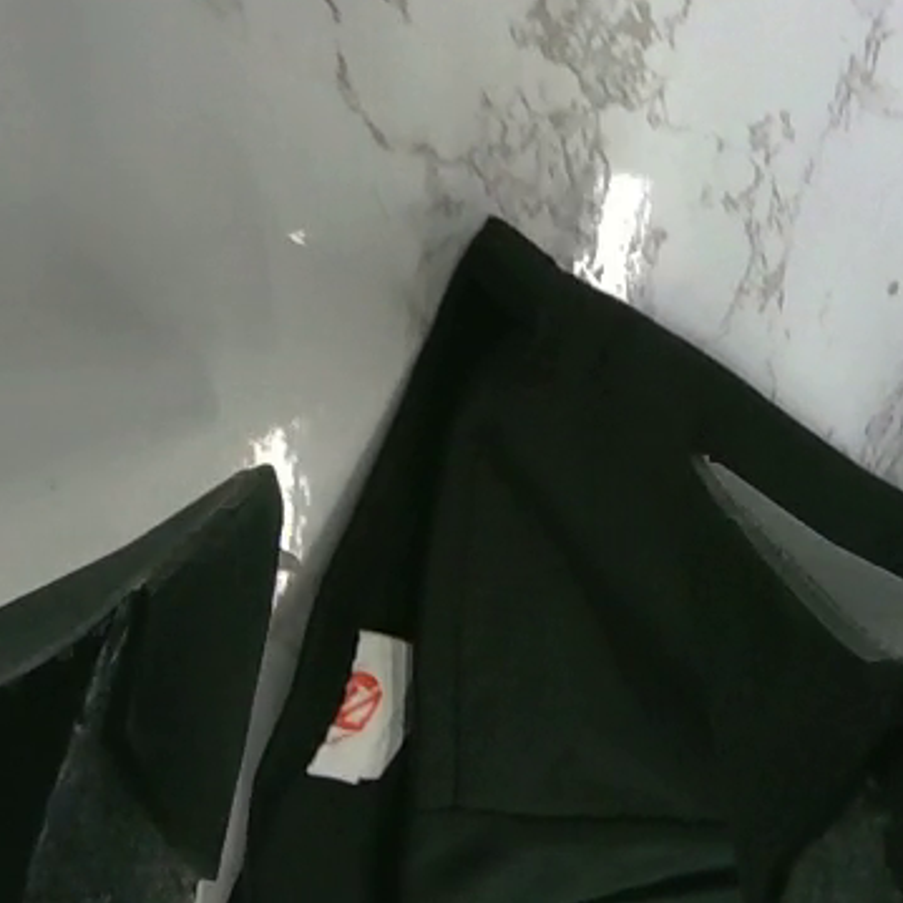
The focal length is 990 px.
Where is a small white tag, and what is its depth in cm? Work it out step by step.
Location: (368, 723)
Edges: (345, 780), (399, 642)
Span in the image = sqrt((399 - 345)**2 + (780 - 642)**2) = 148 px
True span ~ 2.9 cm
Distance = focal length * true span / span in the image = 990 * 2.9 / 148 = 19.4 cm
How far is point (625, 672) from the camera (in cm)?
21.4
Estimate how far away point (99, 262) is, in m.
0.147
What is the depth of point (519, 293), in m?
0.179
